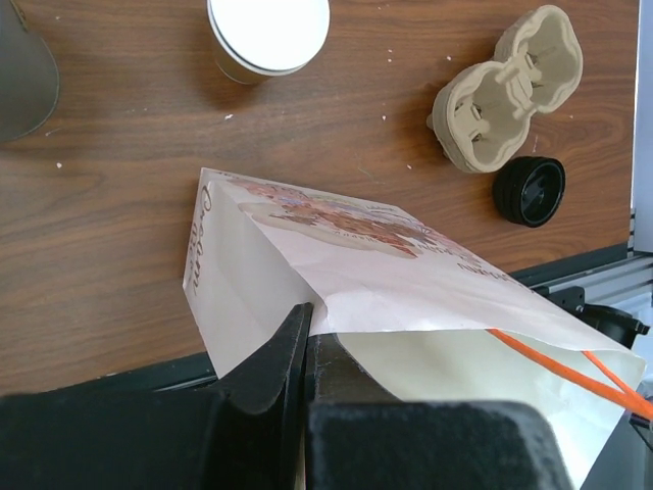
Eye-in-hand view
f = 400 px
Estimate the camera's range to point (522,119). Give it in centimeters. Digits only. 45.3
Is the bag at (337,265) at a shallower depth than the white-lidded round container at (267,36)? yep
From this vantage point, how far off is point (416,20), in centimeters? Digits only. 45.4
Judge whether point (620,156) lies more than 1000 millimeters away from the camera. nope
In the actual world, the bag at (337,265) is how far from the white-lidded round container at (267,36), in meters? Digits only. 0.211
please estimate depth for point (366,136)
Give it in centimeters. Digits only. 44.7
